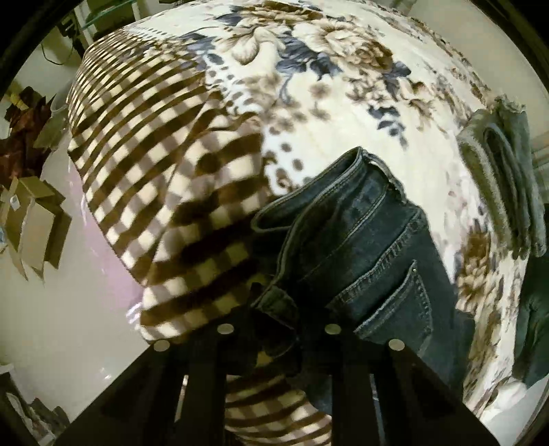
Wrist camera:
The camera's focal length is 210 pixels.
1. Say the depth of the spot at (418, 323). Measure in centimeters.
15.4 cm
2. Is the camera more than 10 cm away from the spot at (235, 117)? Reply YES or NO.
YES
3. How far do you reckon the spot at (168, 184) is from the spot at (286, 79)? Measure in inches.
7.6 in
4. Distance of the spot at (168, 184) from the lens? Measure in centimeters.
17.9 cm
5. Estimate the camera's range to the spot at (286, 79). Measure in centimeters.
21.8 cm
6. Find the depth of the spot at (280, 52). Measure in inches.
8.9 in
